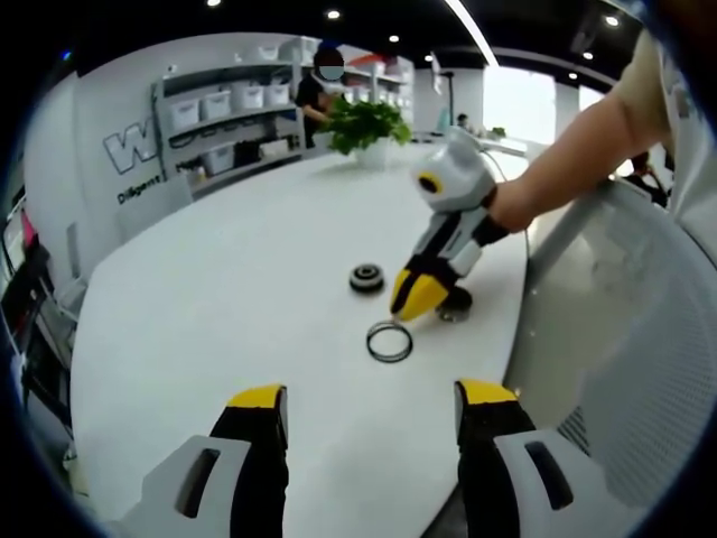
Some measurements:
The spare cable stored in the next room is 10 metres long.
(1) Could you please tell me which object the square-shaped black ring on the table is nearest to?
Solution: The black ring on the table is actually round rather than square, and it is nearest to the yellow tip of the hand-held device.
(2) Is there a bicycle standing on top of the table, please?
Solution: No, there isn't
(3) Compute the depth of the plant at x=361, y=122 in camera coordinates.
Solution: 73.5 cm
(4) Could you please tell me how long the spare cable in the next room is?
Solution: The spare cable in the next room is 10 metres long.
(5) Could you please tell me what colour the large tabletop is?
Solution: White
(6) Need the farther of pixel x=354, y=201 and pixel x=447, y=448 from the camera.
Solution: pixel x=354, y=201
